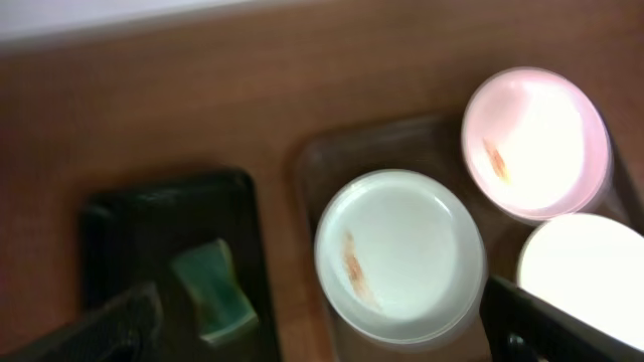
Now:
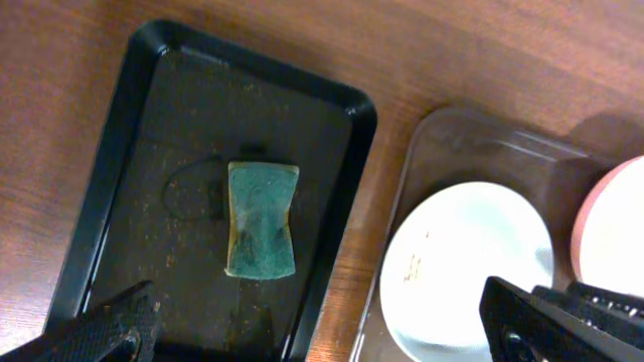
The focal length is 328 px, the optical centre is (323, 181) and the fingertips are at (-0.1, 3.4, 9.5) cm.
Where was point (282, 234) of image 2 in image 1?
[231, 290]
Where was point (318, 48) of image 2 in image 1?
[206, 155]
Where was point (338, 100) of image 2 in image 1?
[227, 180]
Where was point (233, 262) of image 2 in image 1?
[202, 328]
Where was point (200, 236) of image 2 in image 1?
[172, 321]
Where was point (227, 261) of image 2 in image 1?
[197, 329]
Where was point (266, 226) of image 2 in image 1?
[213, 291]
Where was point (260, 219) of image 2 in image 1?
[206, 288]
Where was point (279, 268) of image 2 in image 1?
[237, 317]
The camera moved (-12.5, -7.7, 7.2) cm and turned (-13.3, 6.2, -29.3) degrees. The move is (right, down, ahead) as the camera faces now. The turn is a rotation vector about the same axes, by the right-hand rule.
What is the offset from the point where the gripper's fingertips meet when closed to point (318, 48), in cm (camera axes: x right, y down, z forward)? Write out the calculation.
In image 1: (206, 155)
Lens distortion: small
Without the rotation = (206, 155) rotated by (13.3, -6.2, 29.3) degrees = (208, 4)
Parallax in x = 208 - 318 = -110 px
Pixels from centre = 208 - 323 = -115 px
Depth = (focal length * move right - pixels from centre * move ahead) / parallax = (328 * (-12.5) - (-115) * 7.2) / (-110) = (-4100 - (-828)) / (-110) = -3272 / (-110) = 29.7 cm
Right of the camera = (x - centre x) * depth / focal length = (318 - 323) * 29.7 / 328 = -0.5 cm
Down from the camera = (y - centre y) * depth / focal length = (48 - 181) * 29.7 / 328 = -12.0 cm
From the fingertips = (right, down, depth) - fingertips = (-0.5, -12.0, 29.7) - (-0.1, 3.4, 9.5) = (-0.4, -15.4, 20.2) cm
Between the fingers? no
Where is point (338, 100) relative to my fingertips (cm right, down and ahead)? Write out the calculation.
In image 1: (227, 180)
Lens distortion: small
Without the rotation = (227, 180) rotated by (13.3, -6.2, 29.3) degrees = (217, 43)
Parallax in x = 217 - 338 = -121 px
Pixels from centre = 217 - 323 = -106 px
Depth = (focal length * move right - pixels from centre * move ahead) / parallax = (328 * (-12.5) - (-106) * 7.2) / (-121) = (-4100 - (-763.2)) / (-121) = -3336.8 / (-121) = 27.6 cm
Right of the camera = (x - centre x) * depth / focal length = (338 - 323) * 27.6 / 328 = 1.3 cm
Down from the camera = (y - centre y) * depth / focal length = (100 - 181) * 27.6 / 328 = -6.8 cm
From the fingertips = (right, down, depth) - fingertips = (1.3, -6.8, 27.6) - (-0.1, 3.4, 9.5) = (1.4, -10.2, 18.1) cm
Between the fingers? no
